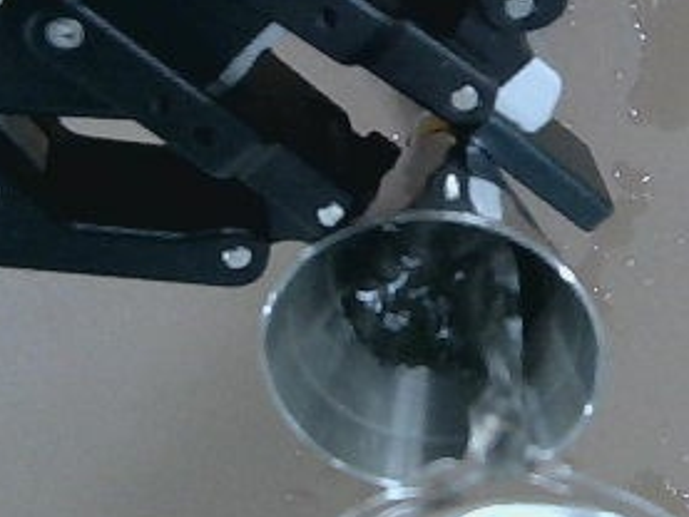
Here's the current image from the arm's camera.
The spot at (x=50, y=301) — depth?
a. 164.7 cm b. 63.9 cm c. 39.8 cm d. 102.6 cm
c. 39.8 cm
